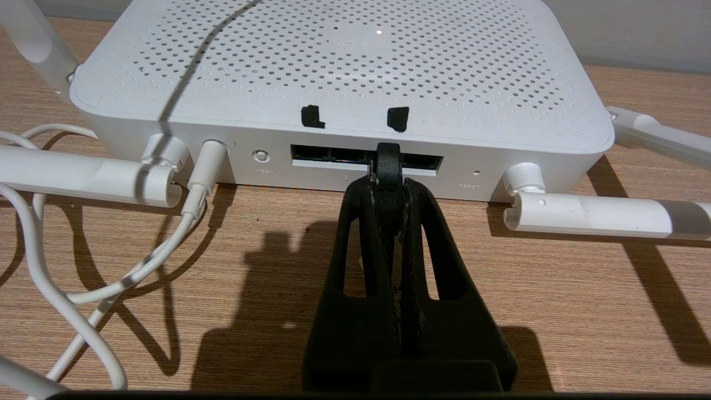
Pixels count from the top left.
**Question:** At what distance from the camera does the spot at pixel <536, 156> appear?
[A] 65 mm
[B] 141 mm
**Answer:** [B] 141 mm

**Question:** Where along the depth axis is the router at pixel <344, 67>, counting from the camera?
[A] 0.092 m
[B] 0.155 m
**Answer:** [B] 0.155 m

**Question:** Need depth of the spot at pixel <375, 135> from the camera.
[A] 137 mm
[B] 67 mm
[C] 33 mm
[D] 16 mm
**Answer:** [A] 137 mm

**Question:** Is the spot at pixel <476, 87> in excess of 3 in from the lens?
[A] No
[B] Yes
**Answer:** [B] Yes

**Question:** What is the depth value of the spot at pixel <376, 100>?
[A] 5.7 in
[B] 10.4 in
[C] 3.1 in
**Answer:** [A] 5.7 in

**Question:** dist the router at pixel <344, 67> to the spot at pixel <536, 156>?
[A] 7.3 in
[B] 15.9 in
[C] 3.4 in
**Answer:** [C] 3.4 in

